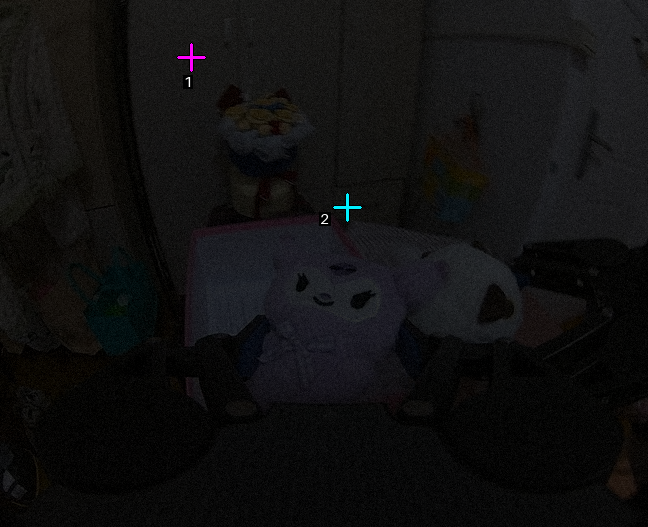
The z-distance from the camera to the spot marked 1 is 70.8 centimetres.
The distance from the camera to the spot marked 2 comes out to 125.1 centimetres.
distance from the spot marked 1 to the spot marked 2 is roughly 83.6 centimetres
